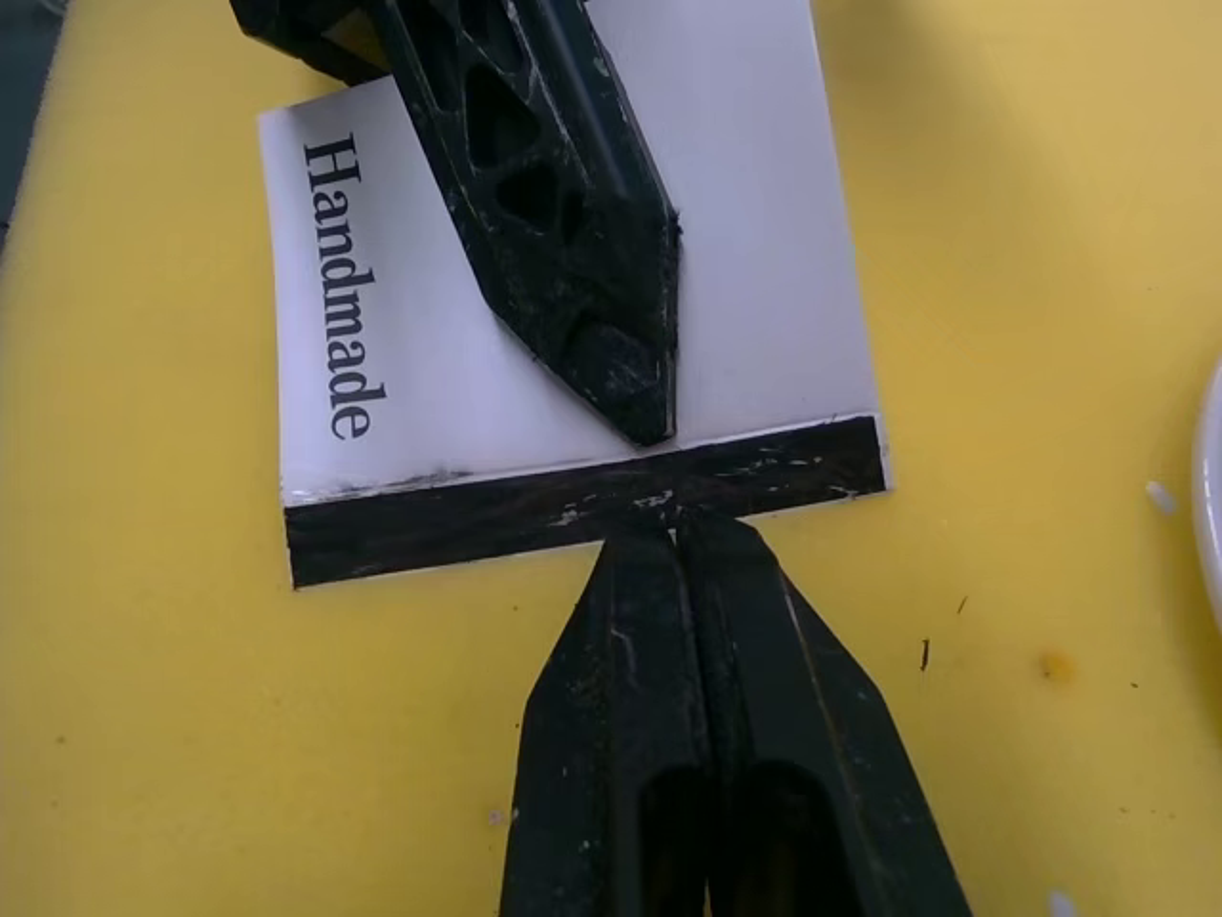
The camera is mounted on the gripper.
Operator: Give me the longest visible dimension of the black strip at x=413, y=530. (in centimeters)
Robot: 8.3cm.
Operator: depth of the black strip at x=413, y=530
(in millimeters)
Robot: 104mm.
